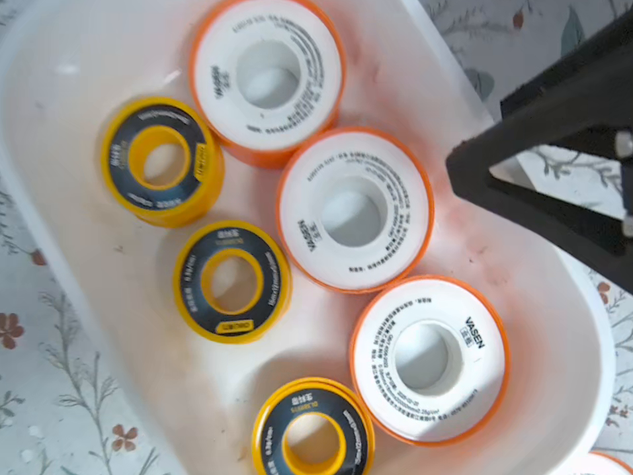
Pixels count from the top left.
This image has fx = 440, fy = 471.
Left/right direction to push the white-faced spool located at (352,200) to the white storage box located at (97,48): left.
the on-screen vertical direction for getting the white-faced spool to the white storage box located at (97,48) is up
